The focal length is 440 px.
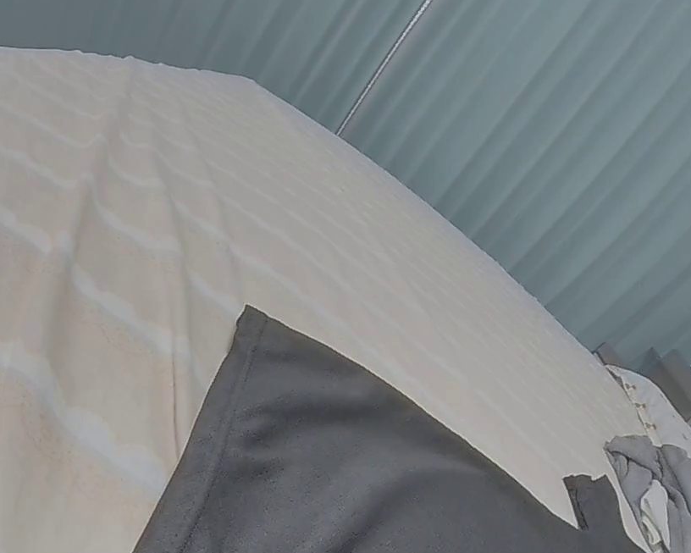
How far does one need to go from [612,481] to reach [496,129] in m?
1.224

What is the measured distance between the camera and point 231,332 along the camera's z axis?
0.268 metres

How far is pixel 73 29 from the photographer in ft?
5.056

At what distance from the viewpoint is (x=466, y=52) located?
1473 mm

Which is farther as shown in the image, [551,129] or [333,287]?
[551,129]

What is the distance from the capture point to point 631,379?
140.6 cm

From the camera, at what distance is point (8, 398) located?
0.447ft

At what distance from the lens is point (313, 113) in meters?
1.568

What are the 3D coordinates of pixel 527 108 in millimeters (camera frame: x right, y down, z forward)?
(614, -576, 1509)

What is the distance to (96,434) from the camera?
0.152 metres

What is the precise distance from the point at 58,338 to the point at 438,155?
60.58 inches

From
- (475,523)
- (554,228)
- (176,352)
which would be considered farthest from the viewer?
(554,228)

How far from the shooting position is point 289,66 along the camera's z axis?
5.010ft

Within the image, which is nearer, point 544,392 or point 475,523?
point 475,523

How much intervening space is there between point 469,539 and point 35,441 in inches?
10.25

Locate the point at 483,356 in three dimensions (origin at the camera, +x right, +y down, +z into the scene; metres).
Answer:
(0.175, 0.093, 0.558)

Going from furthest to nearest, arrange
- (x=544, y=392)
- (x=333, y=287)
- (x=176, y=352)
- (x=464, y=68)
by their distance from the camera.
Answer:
(x=464, y=68) > (x=544, y=392) > (x=333, y=287) > (x=176, y=352)

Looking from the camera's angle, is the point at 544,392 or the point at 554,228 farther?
the point at 554,228

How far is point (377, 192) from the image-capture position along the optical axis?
37.56 inches

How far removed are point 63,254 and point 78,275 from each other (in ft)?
0.055

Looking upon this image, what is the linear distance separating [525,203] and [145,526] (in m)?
1.670

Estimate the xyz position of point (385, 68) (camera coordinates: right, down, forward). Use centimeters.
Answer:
(15.3, -69.7, 150.9)

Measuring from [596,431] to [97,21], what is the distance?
2.037 metres
